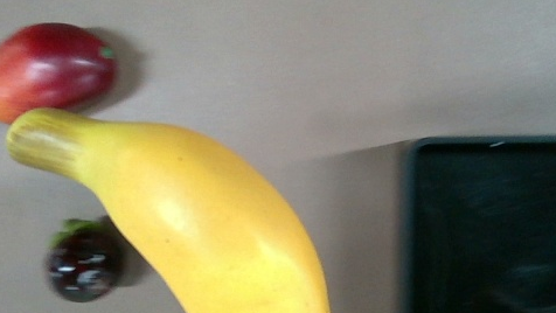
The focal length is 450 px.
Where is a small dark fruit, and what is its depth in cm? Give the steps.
Location: (82, 261)
Endpoints: (85, 219), (88, 301)
Apparent size = √((88 - 85)² + (301 - 219)²) = 82 px
Real size ≈ 6.6 cm
Distance = focal length · real size / apparent size = 450 · 6.6 / 82 = 36.2 cm
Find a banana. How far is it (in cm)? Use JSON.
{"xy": [226, 268], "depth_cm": 11.9}
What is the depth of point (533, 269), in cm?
37.7
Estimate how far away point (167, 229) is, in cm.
11.9
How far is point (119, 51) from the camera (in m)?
0.363
